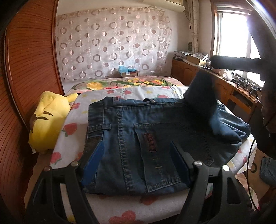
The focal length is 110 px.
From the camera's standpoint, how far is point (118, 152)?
187 mm

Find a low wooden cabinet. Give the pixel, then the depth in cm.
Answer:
[224, 89], 104.3 cm

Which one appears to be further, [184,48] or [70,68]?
[184,48]

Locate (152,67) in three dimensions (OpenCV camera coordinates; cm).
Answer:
(31.5, -98.4, 204.0)

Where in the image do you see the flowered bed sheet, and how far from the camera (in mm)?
[72,110], 330 mm

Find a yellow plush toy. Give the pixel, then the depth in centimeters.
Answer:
[47,121], 36.6 centimeters

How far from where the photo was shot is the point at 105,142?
8.11 inches

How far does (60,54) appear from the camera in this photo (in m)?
1.366

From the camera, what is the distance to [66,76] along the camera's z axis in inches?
66.12

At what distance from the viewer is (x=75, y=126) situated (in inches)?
10.70

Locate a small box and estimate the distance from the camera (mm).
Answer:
(129,73), 1840 mm

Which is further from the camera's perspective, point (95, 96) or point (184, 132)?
point (95, 96)

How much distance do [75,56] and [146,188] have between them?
2.172 metres

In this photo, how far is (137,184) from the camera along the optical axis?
140mm

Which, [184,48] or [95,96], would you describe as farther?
[184,48]

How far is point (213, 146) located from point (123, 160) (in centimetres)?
19.7

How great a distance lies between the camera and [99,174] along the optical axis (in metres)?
0.145

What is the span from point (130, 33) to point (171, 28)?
2.926 feet

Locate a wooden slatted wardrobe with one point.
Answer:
[29, 69]

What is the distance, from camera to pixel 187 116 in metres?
0.278

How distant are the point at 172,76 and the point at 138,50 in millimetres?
962

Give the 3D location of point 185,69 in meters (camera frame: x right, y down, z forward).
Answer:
(0.936, -0.872, 1.751)
